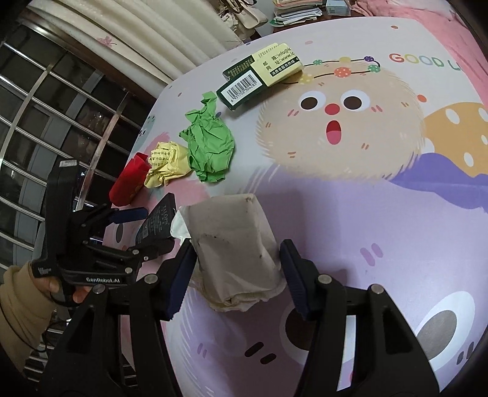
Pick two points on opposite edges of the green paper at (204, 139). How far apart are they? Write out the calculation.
Actual size ≈ 4.6 cm
Edges: (188, 145), (230, 130)
Apparent size = √((230 − 188)² + (145 − 130)²) = 45 px
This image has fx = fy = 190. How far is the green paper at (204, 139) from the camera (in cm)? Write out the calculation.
Distance from the camera = focal length × actual size ÷ apparent size = 190 × 4.6 ÷ 45 = 19.4 cm
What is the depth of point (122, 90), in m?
0.61
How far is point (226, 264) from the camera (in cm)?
9.4
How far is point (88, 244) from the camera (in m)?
0.13
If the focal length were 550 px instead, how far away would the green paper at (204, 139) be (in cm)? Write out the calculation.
Distance from the camera = focal length × actual size ÷ apparent size = 550 × 4.6 ÷ 45 = 56.2 cm
